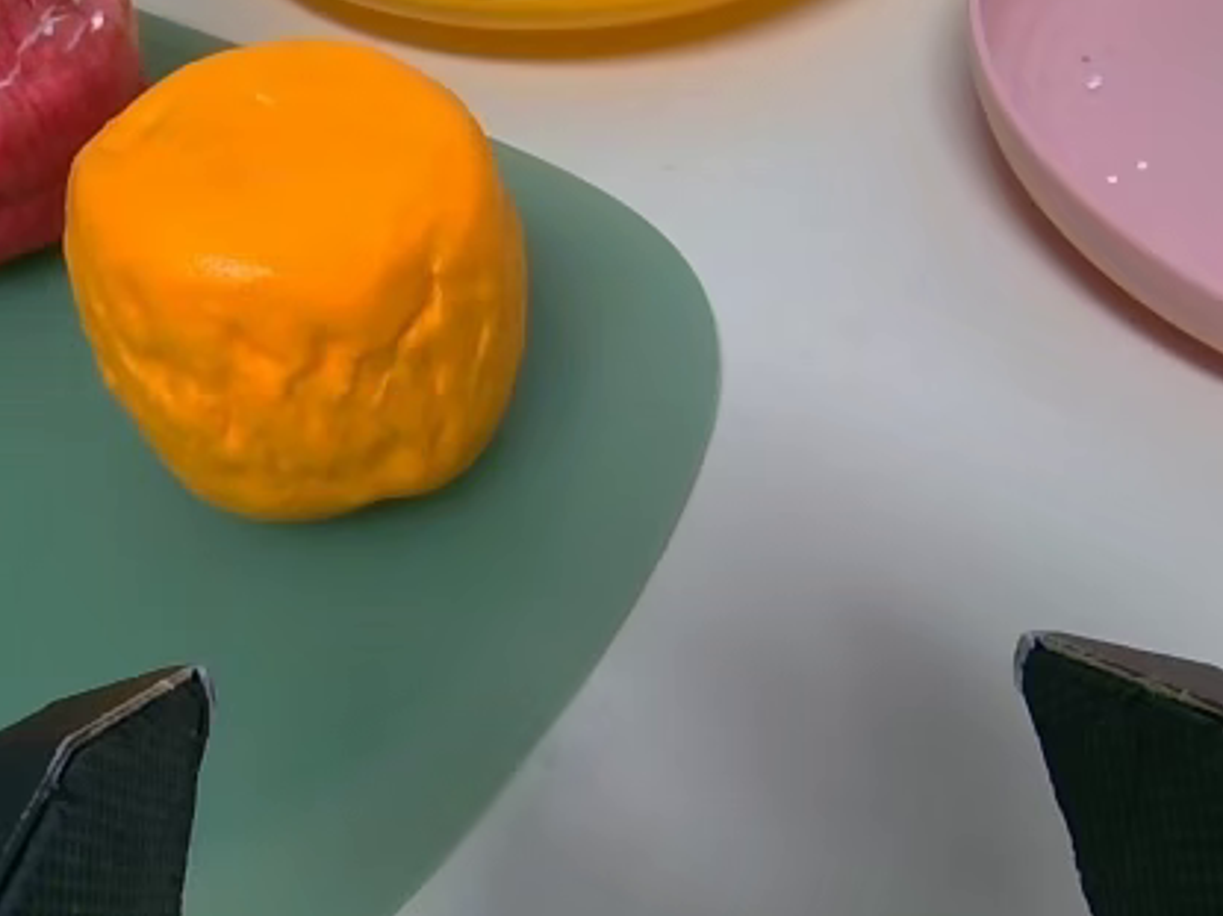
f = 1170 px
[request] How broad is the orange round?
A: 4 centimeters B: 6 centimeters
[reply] B
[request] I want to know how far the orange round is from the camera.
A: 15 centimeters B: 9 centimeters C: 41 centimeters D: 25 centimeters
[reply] A
